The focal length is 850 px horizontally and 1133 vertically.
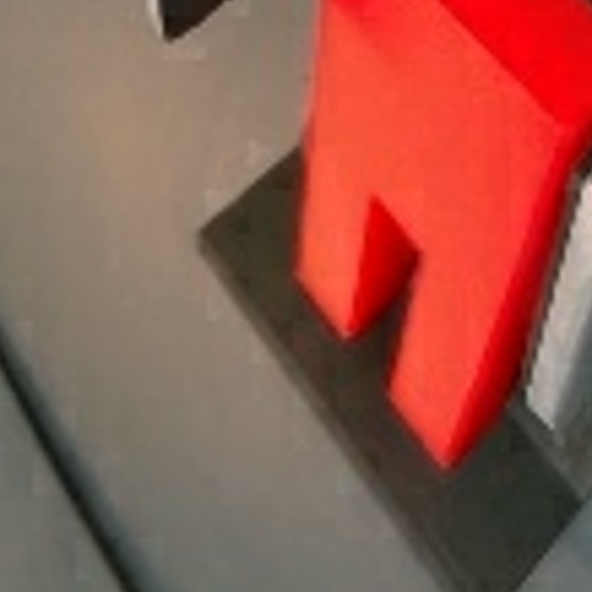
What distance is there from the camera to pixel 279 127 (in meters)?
0.28

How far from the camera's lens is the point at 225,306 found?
30.3 centimetres

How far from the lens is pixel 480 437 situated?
23.3 cm

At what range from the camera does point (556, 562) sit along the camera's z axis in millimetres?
239

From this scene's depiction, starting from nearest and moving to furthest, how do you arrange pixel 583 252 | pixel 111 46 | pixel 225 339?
1. pixel 583 252
2. pixel 225 339
3. pixel 111 46

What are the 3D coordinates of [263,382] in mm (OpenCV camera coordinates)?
(-11, 23, 295)

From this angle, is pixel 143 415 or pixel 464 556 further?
pixel 143 415

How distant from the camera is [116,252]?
0.33 metres

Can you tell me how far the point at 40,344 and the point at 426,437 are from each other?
19.4 centimetres

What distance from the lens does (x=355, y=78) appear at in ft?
0.62

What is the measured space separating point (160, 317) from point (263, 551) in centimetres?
7.6

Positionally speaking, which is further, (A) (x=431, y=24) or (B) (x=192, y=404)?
(B) (x=192, y=404)

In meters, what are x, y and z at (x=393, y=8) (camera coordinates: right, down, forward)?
(0.020, -0.043, 0.169)

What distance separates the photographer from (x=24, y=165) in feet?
1.18

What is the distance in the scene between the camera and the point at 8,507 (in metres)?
0.34

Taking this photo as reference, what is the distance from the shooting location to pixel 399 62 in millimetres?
174

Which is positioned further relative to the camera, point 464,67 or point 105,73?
point 105,73

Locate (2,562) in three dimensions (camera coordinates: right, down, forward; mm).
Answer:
(-115, 79, 334)

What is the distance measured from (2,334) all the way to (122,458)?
0.08 meters

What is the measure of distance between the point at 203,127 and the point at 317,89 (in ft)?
0.35

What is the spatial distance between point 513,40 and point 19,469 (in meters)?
0.26

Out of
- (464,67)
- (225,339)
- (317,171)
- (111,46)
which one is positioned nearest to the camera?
(464,67)

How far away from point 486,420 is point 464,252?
0.06m
